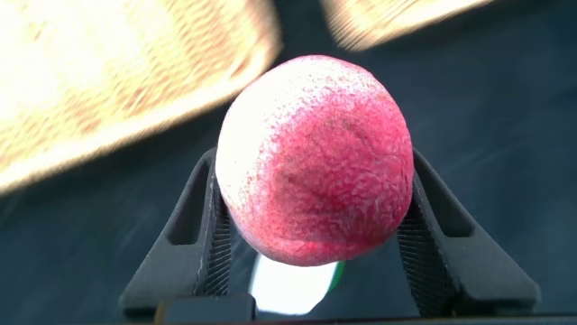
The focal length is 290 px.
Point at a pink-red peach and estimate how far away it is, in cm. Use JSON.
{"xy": [315, 148], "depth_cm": 8.1}
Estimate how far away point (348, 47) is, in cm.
24.4
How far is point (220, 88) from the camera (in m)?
0.222
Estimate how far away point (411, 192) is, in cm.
9.7
